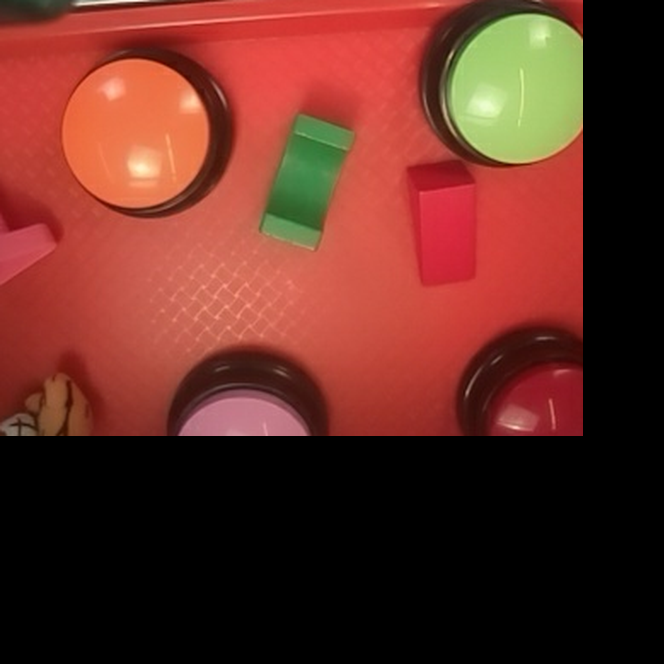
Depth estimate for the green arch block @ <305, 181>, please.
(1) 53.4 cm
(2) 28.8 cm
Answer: 2
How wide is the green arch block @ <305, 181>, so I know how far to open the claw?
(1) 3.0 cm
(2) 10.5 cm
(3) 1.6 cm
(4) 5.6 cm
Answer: 1
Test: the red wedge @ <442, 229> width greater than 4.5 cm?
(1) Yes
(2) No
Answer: 2
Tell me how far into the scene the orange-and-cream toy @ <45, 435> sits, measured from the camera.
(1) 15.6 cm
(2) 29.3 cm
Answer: 2
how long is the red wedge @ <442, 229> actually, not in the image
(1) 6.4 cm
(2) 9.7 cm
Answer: 1
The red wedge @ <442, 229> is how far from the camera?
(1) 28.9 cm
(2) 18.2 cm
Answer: 1
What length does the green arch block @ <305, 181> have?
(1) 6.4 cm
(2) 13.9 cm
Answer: 1
